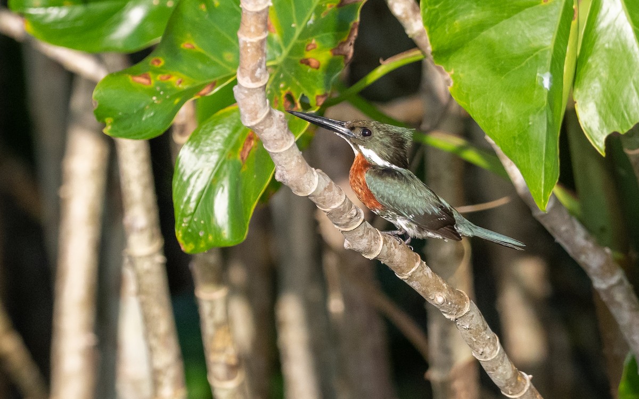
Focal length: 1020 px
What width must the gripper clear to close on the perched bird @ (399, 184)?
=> 62 mm
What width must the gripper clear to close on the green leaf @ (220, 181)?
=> 60 mm
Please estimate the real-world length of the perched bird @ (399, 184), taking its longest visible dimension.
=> 189 mm
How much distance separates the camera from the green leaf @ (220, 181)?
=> 688 mm
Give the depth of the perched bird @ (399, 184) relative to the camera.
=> 713 mm
